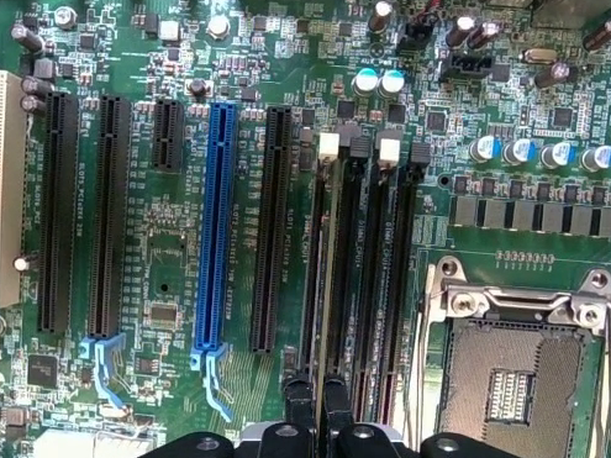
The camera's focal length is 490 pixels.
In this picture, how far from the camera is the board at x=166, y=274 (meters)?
0.184 meters.
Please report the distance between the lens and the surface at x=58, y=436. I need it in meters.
0.178 meters.
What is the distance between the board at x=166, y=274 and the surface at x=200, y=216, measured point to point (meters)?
0.026 meters.
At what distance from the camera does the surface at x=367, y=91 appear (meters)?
0.178 meters.
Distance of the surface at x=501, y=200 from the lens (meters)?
0.182 meters.
